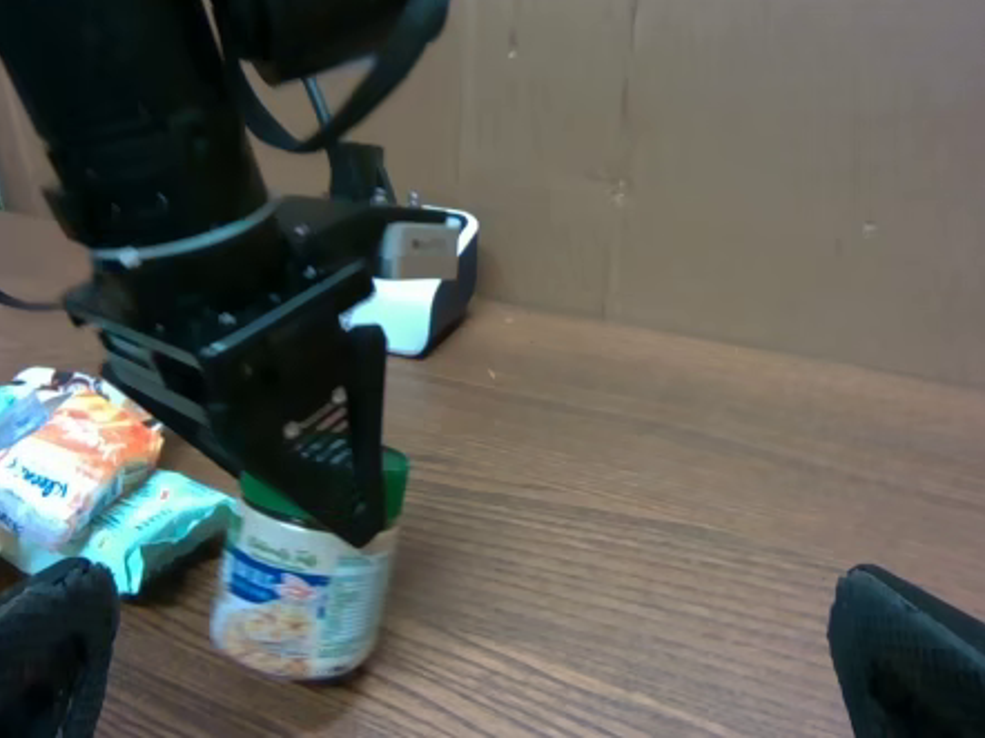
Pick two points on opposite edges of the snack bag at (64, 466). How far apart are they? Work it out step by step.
Real size ≈ 4.7 cm
Edges: (35, 432), (100, 509)
Apparent size = √((100 - 35)² + (509 - 432)²) = 101 px
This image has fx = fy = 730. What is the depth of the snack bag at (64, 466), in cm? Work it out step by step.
Depth = focal length × real size / apparent size = 730 × 4.7 / 101 = 34.0 cm
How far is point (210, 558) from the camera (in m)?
0.36
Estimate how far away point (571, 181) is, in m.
0.62
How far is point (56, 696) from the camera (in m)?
0.09
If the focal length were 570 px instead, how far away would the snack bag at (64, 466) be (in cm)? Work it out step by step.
Depth = focal length × real size / apparent size = 570 × 4.7 / 101 = 26.5 cm
